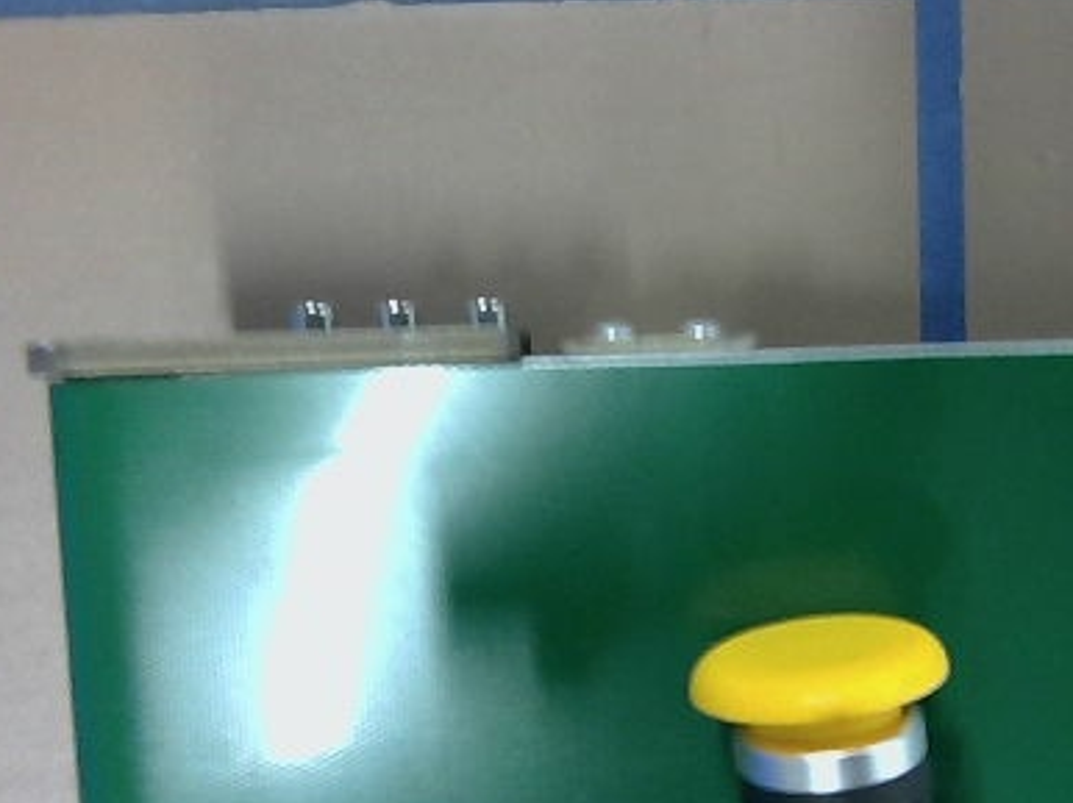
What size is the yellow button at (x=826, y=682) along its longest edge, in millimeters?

42 mm

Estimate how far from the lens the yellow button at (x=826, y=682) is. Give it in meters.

0.207 m

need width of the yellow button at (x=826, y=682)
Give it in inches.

0.8 in

